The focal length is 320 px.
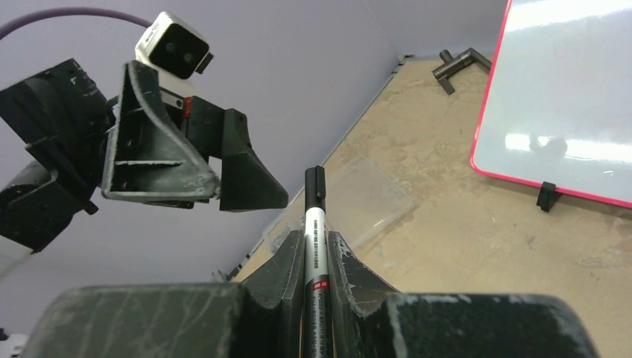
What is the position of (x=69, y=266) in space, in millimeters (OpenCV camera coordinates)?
(-486, 160, 616)

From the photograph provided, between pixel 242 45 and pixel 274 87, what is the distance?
0.363 feet

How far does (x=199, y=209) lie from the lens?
718 mm

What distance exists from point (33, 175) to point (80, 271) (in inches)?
17.83

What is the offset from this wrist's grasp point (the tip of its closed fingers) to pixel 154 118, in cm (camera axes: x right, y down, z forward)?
(-11.1, -7.0, 6.9)

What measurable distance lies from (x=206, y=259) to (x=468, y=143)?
24.10 inches

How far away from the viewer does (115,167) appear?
216mm

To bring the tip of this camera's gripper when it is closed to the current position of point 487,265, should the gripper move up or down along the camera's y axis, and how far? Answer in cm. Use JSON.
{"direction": "down", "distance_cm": 7.8}

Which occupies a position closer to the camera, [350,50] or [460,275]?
[460,275]

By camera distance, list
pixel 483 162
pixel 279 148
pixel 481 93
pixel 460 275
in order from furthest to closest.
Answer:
pixel 279 148 > pixel 481 93 > pixel 483 162 > pixel 460 275

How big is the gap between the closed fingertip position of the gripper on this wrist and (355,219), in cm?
45.8

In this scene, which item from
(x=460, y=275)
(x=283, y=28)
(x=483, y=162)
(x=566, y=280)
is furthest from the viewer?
(x=283, y=28)

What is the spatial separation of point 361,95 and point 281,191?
2.158 feet

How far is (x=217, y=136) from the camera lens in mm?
304

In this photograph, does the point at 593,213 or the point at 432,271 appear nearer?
the point at 593,213

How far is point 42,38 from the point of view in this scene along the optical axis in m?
0.508

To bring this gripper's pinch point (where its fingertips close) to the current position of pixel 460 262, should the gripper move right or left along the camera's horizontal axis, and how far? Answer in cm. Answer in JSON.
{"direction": "right", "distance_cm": 18.7}

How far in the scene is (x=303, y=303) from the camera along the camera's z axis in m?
0.107

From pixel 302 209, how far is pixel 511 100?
44.0cm

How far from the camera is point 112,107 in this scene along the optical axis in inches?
11.50

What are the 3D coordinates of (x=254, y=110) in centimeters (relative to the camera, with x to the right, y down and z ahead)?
(-15.1, -16.2, 72.3)

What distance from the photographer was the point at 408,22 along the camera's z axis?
756 mm

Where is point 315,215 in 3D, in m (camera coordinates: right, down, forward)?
(-0.003, 0.015, 0.154)

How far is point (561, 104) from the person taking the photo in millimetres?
379

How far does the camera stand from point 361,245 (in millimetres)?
556

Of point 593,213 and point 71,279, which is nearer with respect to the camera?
point 593,213

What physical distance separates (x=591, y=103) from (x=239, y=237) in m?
0.697
